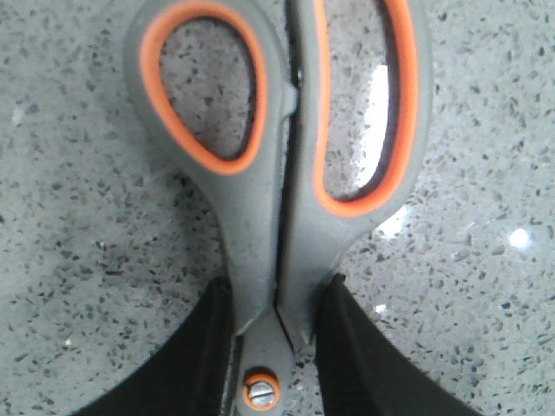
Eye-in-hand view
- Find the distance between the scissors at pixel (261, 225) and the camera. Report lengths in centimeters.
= 11.1
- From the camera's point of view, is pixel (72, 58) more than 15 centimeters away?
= nope
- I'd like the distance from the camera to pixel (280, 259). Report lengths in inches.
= 4.5
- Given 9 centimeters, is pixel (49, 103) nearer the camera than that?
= nope
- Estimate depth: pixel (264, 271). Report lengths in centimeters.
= 11.3
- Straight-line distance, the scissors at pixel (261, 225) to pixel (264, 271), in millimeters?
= 12
